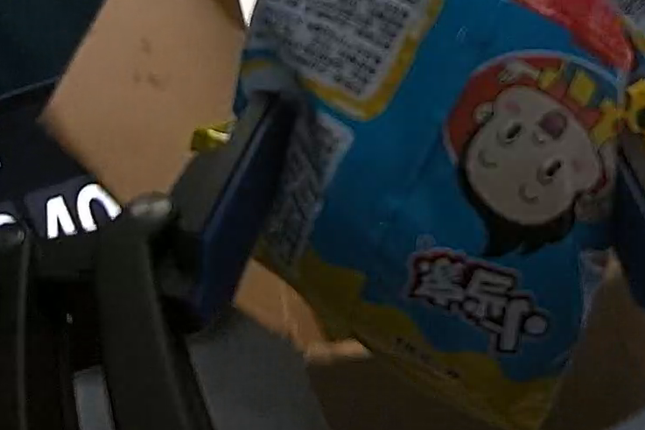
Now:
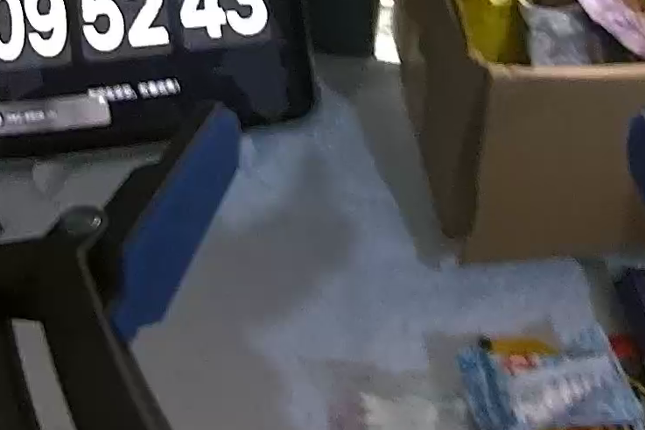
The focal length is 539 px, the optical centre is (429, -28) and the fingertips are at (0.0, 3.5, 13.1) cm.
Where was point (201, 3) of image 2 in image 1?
[61, 233]
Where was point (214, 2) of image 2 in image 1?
[73, 230]
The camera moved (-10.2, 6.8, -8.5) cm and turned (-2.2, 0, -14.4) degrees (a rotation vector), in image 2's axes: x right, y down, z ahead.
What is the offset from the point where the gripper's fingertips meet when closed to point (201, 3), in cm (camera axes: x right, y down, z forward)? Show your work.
In image 1: (61, 233)
Lens distortion: too large to triangulate
Estimated depth ≈ 32.6 cm
Right of the camera ≈ -14.7 cm
Down from the camera ≈ 2.0 cm
From the fingertips = (right, down, depth) - fingertips = (-14.7, 2.0, 32.6) - (0.0, 3.5, 13.1) = (-14.7, -1.5, 19.5) cm
Would the fingertips close on that exact spot? no
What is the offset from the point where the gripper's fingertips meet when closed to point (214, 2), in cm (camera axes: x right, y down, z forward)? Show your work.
In image 1: (73, 230)
Lens distortion: too large to triangulate
Estimated depth ≈ 33.1 cm
Right of the camera ≈ -14.0 cm
Down from the camera ≈ 2.0 cm
From the fingertips = (right, down, depth) - fingertips = (-14.0, 2.0, 33.1) - (0.0, 3.5, 13.1) = (-14.0, -1.5, 20.0) cm
Would the fingertips close on that exact spot? no
